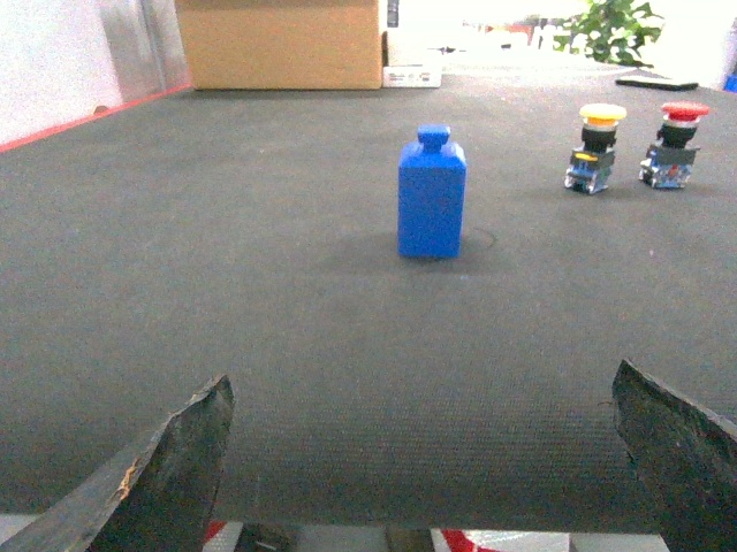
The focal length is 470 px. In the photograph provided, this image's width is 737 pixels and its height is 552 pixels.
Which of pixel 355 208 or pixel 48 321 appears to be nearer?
pixel 48 321

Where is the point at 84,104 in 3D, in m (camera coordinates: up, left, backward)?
(0.351, 0.565, -0.883)

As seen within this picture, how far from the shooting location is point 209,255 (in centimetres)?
36.3

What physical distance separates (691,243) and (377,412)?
30.0 centimetres

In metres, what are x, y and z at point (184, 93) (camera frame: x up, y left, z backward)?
(0.458, 0.462, -1.091)

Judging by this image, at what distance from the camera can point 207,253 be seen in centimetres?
36.5

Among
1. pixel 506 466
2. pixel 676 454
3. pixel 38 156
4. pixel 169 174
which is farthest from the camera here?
pixel 38 156

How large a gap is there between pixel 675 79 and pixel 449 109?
631 mm

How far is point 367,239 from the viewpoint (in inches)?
14.97

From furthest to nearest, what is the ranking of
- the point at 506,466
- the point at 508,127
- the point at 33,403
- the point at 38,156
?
the point at 508,127 → the point at 38,156 → the point at 33,403 → the point at 506,466

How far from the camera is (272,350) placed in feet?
0.866

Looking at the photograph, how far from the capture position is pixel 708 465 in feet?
0.244

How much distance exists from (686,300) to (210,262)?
0.332 metres

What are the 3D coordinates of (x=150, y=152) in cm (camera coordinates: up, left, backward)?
(18.8, 31.9, -64.2)

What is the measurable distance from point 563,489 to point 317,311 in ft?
0.551

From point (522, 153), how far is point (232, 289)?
0.433 metres

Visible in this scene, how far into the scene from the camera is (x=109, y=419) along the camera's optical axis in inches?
8.96

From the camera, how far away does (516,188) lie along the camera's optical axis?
48.1 cm

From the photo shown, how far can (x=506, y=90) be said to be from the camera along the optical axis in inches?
42.54

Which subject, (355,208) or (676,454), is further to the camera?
(355,208)

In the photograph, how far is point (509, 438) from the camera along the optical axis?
0.215 metres

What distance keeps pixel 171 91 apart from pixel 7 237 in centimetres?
87.6
